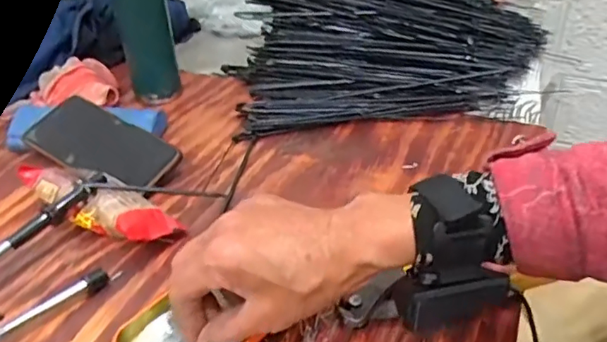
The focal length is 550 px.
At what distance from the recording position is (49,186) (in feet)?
1.577

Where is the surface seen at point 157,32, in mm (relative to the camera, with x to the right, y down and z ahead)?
(-178, -169, 667)

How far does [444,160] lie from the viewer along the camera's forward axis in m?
0.563

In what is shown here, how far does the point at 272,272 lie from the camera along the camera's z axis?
31.9cm

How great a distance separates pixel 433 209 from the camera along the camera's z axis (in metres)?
0.313

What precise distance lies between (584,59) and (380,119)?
34.5cm

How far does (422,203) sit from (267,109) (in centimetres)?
35.3

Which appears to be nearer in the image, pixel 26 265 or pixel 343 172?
pixel 26 265

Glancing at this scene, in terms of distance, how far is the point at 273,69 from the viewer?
0.708 metres

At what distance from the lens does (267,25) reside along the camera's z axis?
0.722 meters

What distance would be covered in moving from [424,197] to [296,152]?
274 mm

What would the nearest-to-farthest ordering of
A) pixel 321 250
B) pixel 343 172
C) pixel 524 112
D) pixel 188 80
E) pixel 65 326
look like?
1. pixel 321 250
2. pixel 65 326
3. pixel 343 172
4. pixel 524 112
5. pixel 188 80

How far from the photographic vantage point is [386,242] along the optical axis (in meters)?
0.314

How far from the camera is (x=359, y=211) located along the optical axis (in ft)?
1.094

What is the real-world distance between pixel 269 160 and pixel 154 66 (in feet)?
0.752

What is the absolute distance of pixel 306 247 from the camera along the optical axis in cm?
32.1

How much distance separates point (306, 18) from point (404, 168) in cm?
27.8

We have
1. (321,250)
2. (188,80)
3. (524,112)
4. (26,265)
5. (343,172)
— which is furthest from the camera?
(188,80)

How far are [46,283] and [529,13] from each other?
662mm

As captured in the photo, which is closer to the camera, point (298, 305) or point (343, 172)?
point (298, 305)

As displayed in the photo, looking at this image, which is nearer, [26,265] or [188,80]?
[26,265]

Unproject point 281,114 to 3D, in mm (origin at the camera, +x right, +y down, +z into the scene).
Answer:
(-26, -66, 633)

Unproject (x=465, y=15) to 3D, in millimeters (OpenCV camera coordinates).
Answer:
(205, -196, 692)
